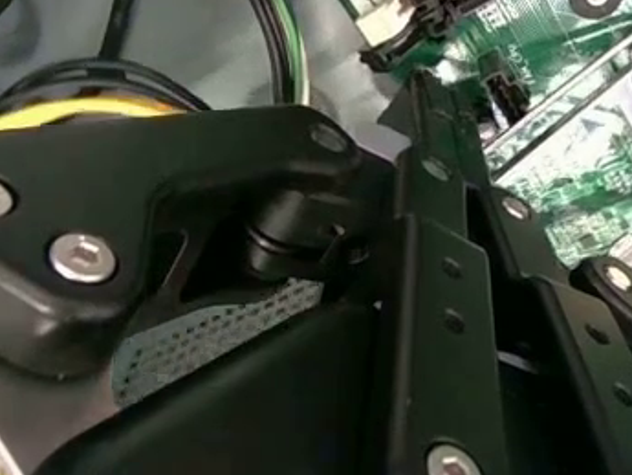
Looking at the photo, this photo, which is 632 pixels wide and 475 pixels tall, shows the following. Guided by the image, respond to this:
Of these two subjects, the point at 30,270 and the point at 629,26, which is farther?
the point at 629,26

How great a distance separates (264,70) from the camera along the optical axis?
0.603ft

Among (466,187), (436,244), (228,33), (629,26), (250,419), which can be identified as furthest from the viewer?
(228,33)

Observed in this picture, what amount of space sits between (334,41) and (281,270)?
0.083 m

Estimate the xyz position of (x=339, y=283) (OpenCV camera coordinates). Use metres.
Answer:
(0.004, 0.007, 0.109)

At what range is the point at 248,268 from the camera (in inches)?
4.38

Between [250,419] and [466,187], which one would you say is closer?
[250,419]

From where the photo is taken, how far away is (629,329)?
0.109 meters

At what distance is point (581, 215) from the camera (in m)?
0.189

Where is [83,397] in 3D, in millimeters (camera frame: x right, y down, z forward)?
(-23, 15, 75)

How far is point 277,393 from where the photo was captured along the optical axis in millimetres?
73

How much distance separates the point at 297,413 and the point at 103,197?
32mm

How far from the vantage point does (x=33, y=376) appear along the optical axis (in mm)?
74

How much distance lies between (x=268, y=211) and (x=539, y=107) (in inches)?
3.53

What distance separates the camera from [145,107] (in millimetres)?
133

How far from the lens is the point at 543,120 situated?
17.2 cm

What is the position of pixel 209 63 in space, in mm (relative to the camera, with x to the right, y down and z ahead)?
(-27, -44, 185)

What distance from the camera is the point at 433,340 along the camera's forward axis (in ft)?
0.257

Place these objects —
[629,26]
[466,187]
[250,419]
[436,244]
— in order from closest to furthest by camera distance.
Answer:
1. [250,419]
2. [436,244]
3. [466,187]
4. [629,26]

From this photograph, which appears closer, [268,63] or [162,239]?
[162,239]

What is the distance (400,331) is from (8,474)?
39 millimetres

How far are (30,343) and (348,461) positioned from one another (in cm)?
3.2
